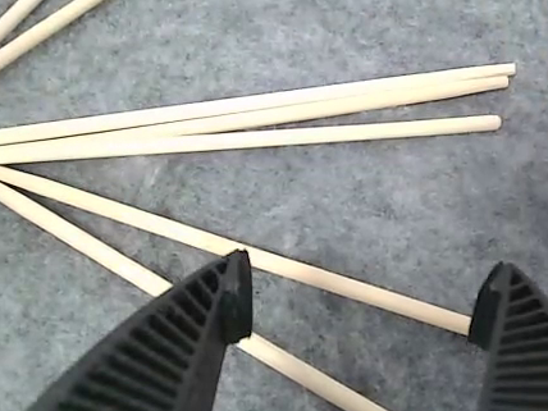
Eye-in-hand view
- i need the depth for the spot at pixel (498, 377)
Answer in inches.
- About 3.7 in
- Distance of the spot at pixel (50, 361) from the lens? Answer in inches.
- About 6.7 in
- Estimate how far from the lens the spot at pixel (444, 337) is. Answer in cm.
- About 17.1 cm
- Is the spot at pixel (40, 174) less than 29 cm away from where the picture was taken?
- Yes
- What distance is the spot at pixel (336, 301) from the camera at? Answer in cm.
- About 17.5 cm
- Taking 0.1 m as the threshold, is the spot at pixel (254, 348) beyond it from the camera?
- Yes
